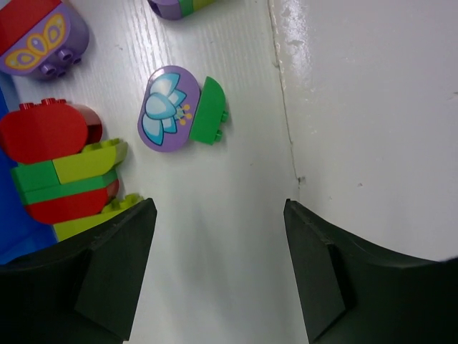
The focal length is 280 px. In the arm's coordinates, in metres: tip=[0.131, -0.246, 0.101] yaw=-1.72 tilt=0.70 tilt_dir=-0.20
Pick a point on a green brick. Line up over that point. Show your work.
Green brick: at (211, 110)
Going straight down, the gripper lands at: (218, 173)
Error right in the picture ≈ -0.005 m
Error up in the picture ≈ 0.053 m
Picture right, in the arm's axes = (cos(yaw), sin(yaw)) = (cos(-1.72), sin(-1.72)) = (-0.149, -0.989)
Picture up, in the arm's axes = (-sin(yaw), cos(yaw)) = (0.989, -0.149)
Move = error right · picture right + error up · picture up = -0.005 · (-0.149, -0.989) + 0.053 · (0.989, -0.149) = (0.053, -0.003) m
Target = tip + move = (0.131, -0.246) + (0.053, -0.003) = (0.184, -0.249) m
Distance to move = √(0.053² + (-0.003)²) = 0.053 m
Lined up before moving (within 0.02 m)? 0.053 ≥ 0.02, so no
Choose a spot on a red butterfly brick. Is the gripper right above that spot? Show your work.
Red butterfly brick: at (36, 36)
Going straight down, the gripper lands at: (218, 173)
Error right in the picture ≈ -0.122 m
Error up in the picture ≈ 0.102 m
Picture right, in the arm's axes = (cos(yaw), sin(yaw)) = (cos(-1.72), sin(-1.72)) = (-0.149, -0.989)
Picture up, in the arm's axes = (-sin(yaw), cos(yaw)) = (0.989, -0.149)
Move = error right · picture right + error up · picture up = -0.122 · (-0.149, -0.989) + 0.102 · (0.989, -0.149) = (0.119, 0.105) m
Target = tip + move = (0.131, -0.246) + (0.119, 0.105) = (0.250, -0.141) m
Distance to move = √(0.119² + 0.105²) = 0.159 m
Lined up (within 0.02 m)? 0.159 ≥ 0.02, so no
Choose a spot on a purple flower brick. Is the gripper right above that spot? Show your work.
Purple flower brick: at (166, 109)
Going straight down, the gripper lands at: (218, 173)
Error right in the picture ≈ -0.037 m
Error up in the picture ≈ 0.054 m
Picture right, in the arm's axes = (cos(yaw), sin(yaw)) = (cos(-1.72), sin(-1.72)) = (-0.149, -0.989)
Picture up, in the arm's axes = (-sin(yaw), cos(yaw)) = (0.989, -0.149)
Move = error right · picture right + error up · picture up = -0.037 · (-0.149, -0.989) + 0.054 · (0.989, -0.149) = (0.059, 0.029) m
Target = tip + move = (0.131, -0.246) + (0.059, 0.029) = (0.190, -0.217) m
Distance to move = √(0.059² + 0.029²) = 0.066 m
Lined up (within 0.02 m)? 0.066 ≥ 0.02, so no
